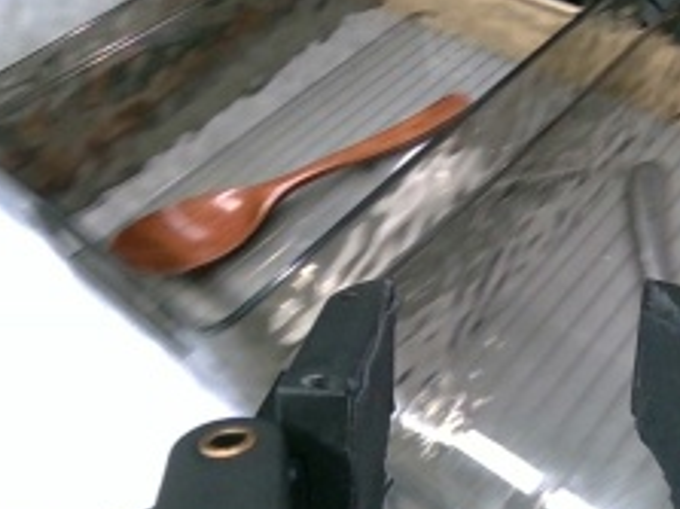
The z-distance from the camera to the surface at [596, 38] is 27 centimetres.
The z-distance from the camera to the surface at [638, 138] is 29 centimetres.
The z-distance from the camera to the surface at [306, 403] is 7 centimetres.
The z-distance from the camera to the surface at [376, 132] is 35 centimetres.
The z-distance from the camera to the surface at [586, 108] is 24 centimetres.
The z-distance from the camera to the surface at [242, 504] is 6 centimetres.
